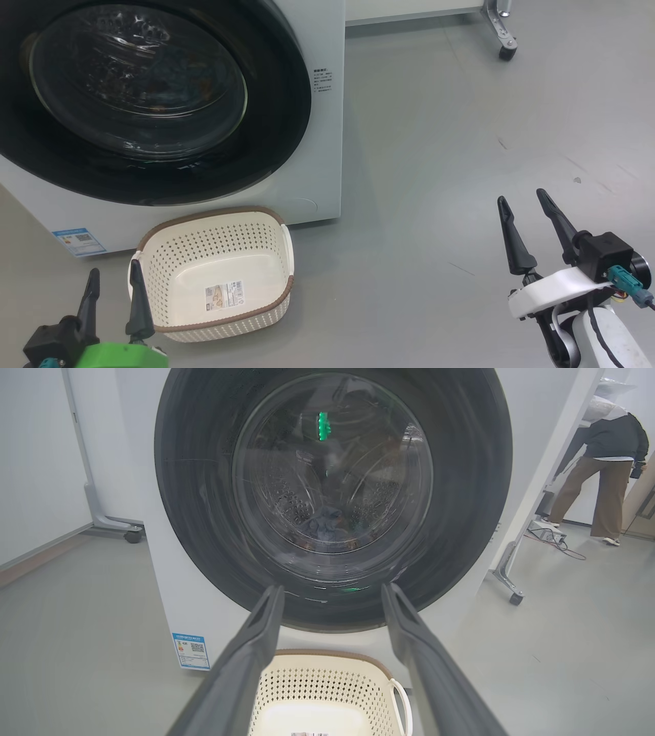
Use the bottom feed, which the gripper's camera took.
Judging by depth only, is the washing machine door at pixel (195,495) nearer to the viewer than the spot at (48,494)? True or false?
true
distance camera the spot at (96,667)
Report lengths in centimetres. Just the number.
46.1
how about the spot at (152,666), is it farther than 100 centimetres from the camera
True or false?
false
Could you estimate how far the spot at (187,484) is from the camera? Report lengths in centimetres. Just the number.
29.9
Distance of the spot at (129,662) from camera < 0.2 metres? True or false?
false
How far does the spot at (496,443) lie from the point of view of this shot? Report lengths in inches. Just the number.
9.8
